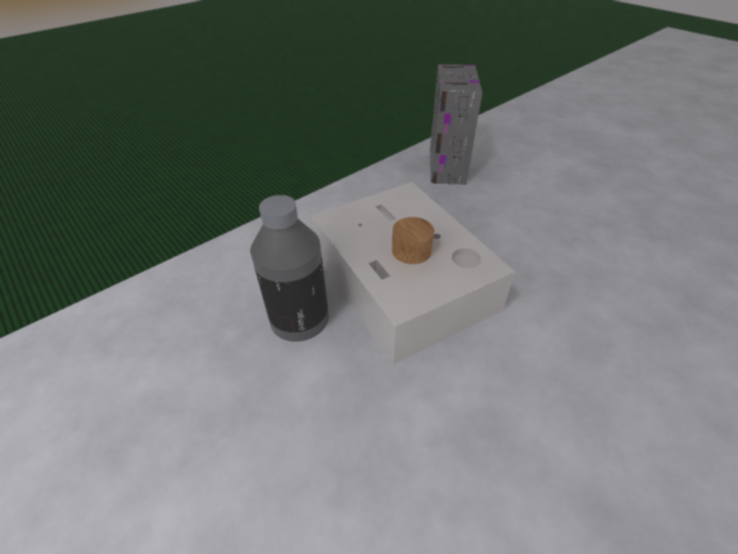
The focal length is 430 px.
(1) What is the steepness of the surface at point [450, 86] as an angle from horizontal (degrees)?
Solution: about 1°
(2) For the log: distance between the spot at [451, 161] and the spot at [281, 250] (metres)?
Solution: about 0.34 m
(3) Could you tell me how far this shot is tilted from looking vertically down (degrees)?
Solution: about 45°
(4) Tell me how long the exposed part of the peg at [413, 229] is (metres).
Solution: about 0.03 m
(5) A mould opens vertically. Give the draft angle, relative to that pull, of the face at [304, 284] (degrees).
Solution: about 0°
